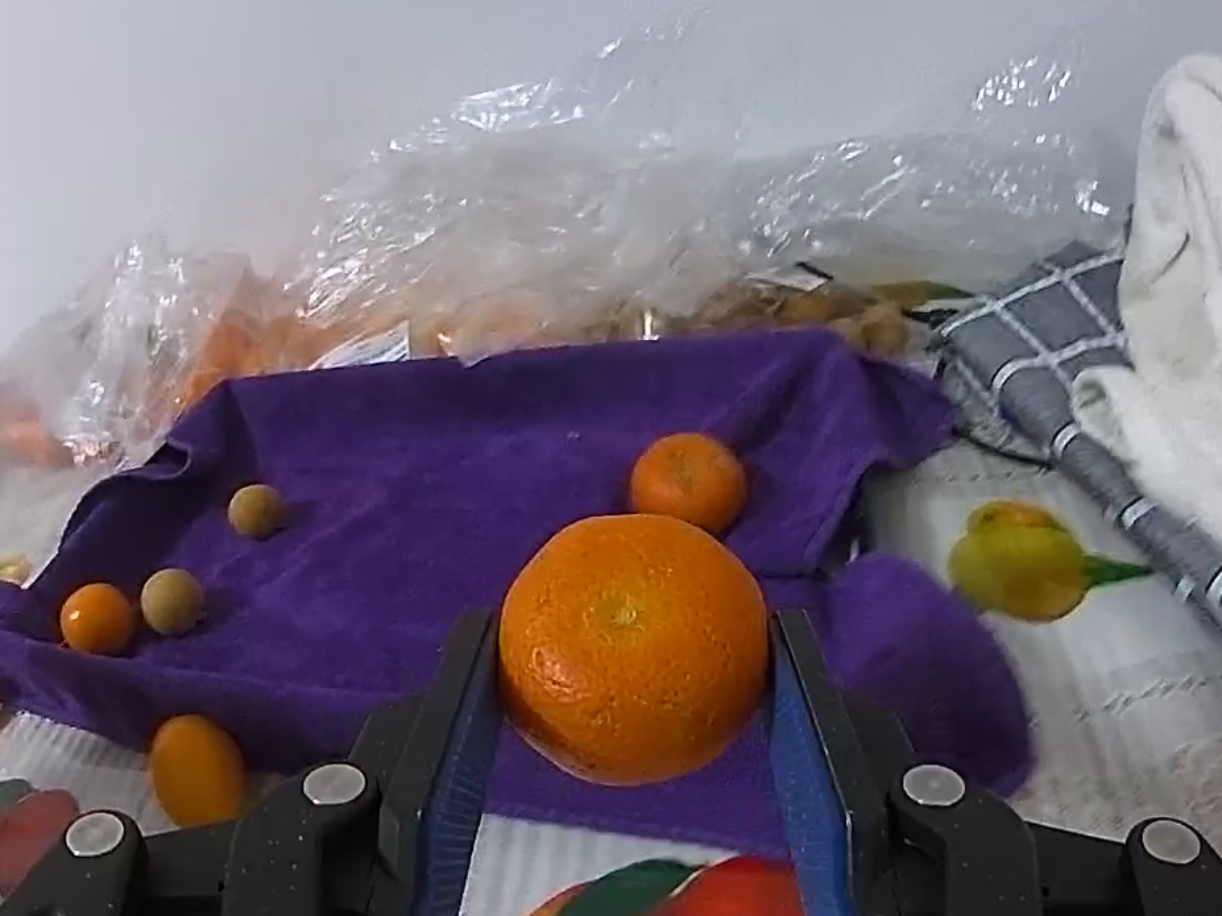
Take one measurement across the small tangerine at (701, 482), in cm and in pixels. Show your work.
Real span ≈ 4.1 cm
Edge pixels: (636, 461), (746, 497)
Span in pixels = √((746 - 636)² + (497 - 461)²) = 116 px
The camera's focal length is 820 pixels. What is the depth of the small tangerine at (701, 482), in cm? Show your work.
Distance from the camera = focal length × real span / span in pixels = 820 × 4.1 / 116 = 29.0 cm
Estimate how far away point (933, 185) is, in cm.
31.2
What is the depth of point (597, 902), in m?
0.182
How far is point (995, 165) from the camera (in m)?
0.289
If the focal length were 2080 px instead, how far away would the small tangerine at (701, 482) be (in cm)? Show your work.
Distance from the camera = focal length × real span / span in pixels = 2080 × 4.1 / 116 = 73.5 cm
